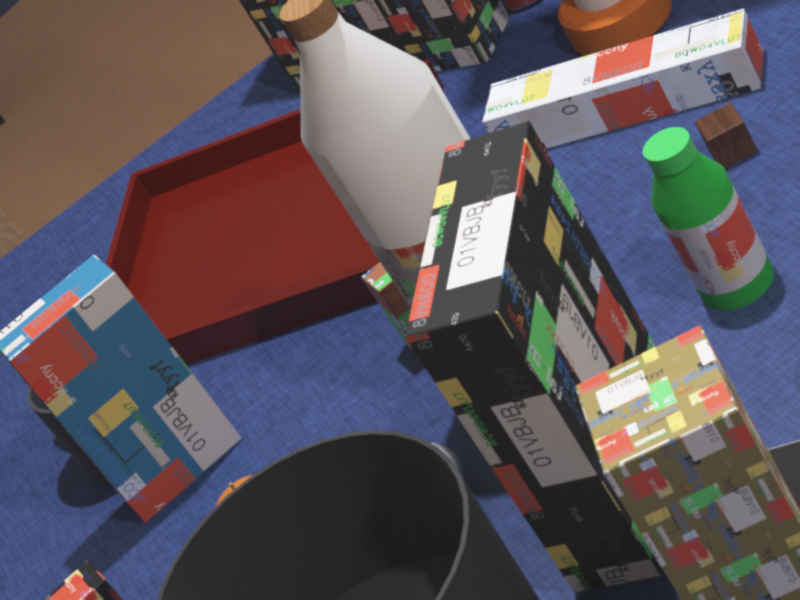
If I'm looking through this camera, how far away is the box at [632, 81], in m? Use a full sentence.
Along the camera's viewing axis, the box at [632, 81] is 1.43 m out.
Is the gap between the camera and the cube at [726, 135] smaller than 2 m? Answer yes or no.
Yes.
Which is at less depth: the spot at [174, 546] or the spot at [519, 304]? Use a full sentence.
Of the spot at [174, 546] and the spot at [519, 304], the camera is closer to the spot at [519, 304].
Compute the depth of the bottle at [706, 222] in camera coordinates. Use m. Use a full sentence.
In camera coordinates, the bottle at [706, 222] has a depth of 1.21 m.
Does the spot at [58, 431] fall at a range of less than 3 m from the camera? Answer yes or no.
Yes.
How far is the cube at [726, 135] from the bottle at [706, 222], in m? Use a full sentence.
Taking depth into account, the cube at [726, 135] and the bottle at [706, 222] are 0.16 m apart.
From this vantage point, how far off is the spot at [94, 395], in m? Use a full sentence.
The distance between the lens and the spot at [94, 395] is 1.33 m.
